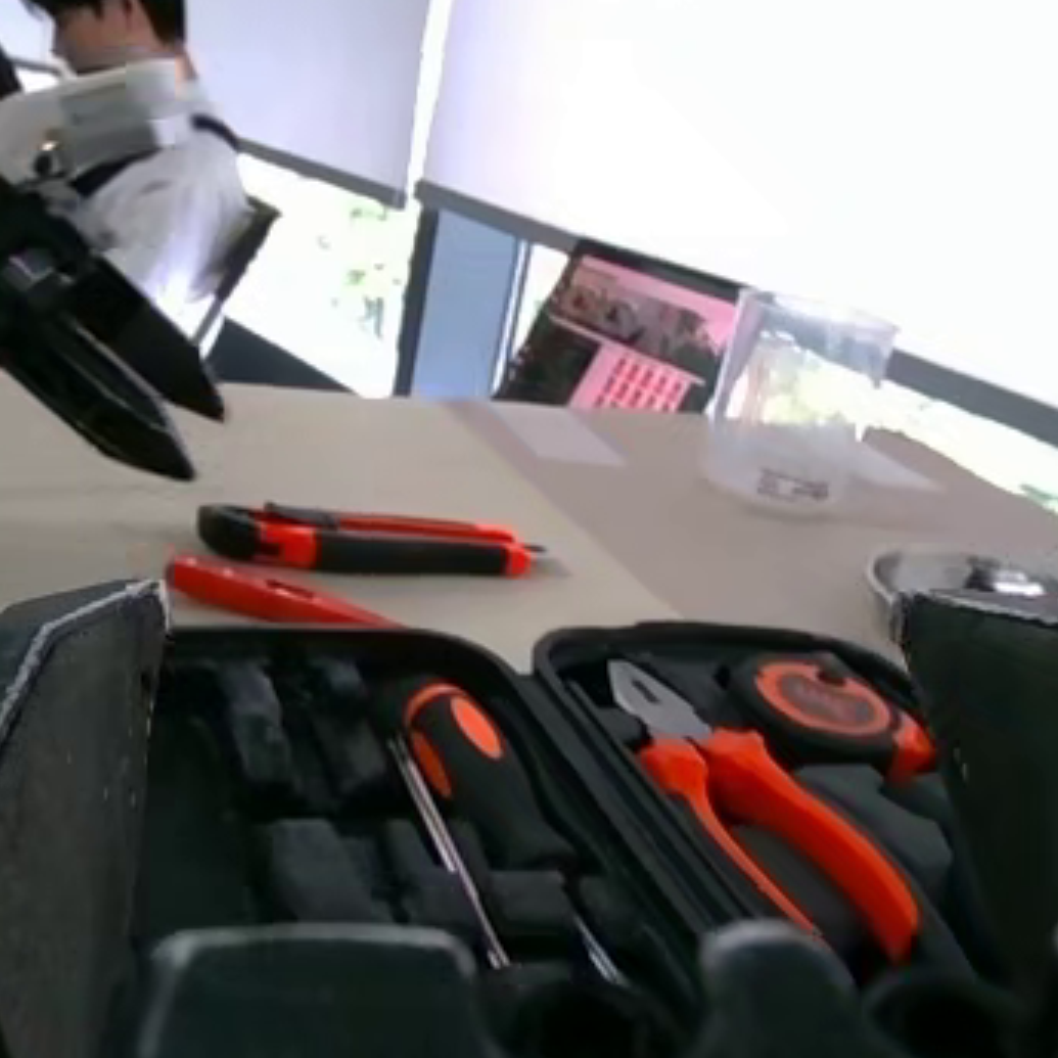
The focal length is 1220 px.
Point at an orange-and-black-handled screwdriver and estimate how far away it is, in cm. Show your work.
Location: (458, 746)
Opposite edges: (450, 805), (516, 759)
Apparent span = sqrt((516 - 450)**2 + (805 - 759)**2) = 80 px
True span ~ 2.2 cm
Depth = focal length * true span / apparent span = 1220 * 2.2 / 80 = 33.5 cm
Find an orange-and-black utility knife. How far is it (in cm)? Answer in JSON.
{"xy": [274, 538], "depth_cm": 48.1}
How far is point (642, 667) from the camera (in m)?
0.41
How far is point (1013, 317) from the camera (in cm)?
92.5
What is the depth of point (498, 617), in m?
0.49
